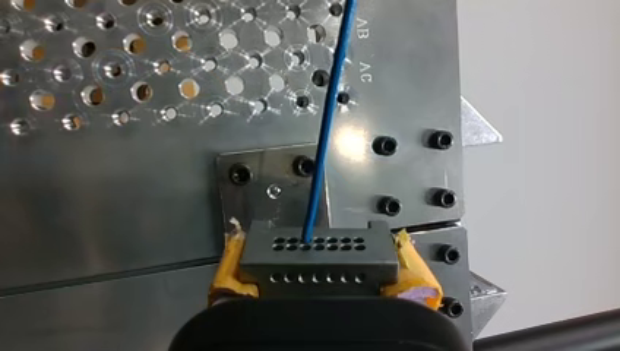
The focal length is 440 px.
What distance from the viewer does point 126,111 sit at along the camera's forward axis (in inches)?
7.58

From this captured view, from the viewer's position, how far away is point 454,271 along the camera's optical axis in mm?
235

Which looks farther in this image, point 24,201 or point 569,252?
point 569,252

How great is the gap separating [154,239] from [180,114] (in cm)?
5.8

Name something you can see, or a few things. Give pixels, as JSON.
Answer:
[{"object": "blue cable", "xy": [328, 123]}]

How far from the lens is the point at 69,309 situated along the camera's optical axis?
19.8 cm

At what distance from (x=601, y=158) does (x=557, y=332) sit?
122mm

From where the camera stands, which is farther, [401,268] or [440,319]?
[401,268]

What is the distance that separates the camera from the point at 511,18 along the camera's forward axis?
0.800 feet

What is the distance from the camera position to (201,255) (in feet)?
0.680

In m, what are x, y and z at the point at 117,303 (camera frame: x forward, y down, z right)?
(0.202, 0.053, -0.089)

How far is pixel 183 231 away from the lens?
20.4cm

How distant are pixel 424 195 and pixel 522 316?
141 millimetres

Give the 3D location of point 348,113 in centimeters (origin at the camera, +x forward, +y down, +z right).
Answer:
(21.4, -3.6, 1.8)

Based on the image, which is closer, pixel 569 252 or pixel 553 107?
pixel 553 107

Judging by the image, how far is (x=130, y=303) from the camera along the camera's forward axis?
203 mm

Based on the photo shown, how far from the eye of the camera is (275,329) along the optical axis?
0.076 metres

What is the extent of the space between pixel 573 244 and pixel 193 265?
246 mm
